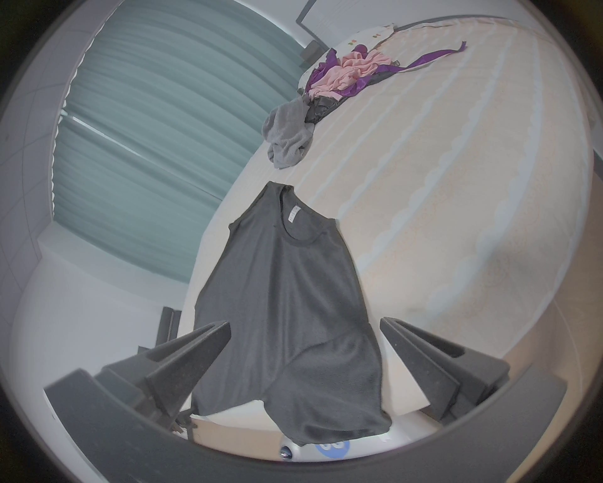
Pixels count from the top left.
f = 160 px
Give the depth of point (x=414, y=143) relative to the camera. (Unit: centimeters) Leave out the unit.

15.9

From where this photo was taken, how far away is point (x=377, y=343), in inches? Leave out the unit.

4.6

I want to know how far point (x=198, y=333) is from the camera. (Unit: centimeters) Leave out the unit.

6.7

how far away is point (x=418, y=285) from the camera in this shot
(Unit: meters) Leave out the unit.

0.112

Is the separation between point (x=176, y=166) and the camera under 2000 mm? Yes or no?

yes

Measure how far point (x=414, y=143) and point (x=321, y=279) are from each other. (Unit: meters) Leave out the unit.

0.207

